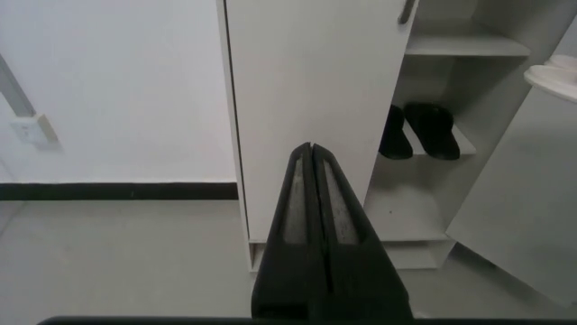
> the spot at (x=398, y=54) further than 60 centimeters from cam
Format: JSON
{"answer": false}
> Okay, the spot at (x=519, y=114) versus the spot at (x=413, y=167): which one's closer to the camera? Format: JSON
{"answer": "spot at (x=519, y=114)"}
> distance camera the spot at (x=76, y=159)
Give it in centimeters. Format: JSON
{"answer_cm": 79.2}
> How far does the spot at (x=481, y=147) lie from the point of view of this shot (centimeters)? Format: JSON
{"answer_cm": 56.7}
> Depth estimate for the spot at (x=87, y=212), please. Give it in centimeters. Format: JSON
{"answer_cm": 84.8}
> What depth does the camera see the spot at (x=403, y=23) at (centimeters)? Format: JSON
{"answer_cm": 35.7}
